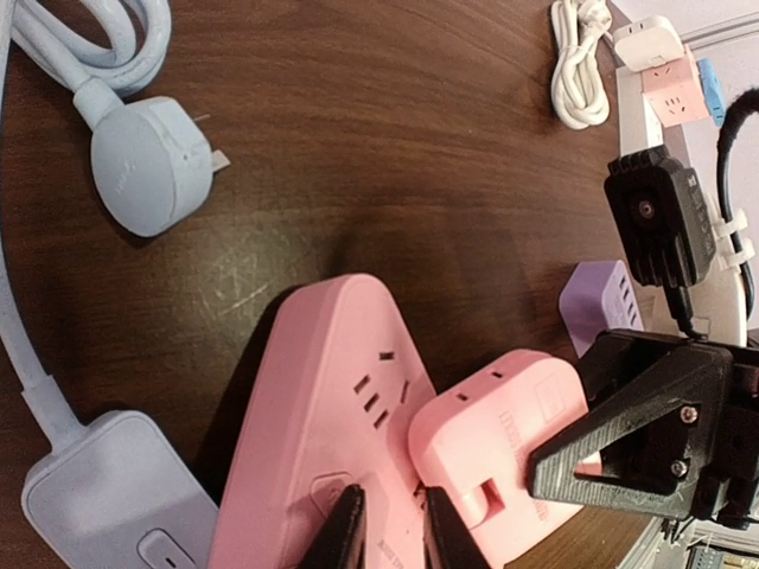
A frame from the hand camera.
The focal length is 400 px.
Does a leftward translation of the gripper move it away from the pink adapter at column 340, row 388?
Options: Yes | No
No

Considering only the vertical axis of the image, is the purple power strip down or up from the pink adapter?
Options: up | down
up

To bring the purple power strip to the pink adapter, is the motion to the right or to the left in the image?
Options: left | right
left

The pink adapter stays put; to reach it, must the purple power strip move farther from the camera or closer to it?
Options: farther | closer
closer

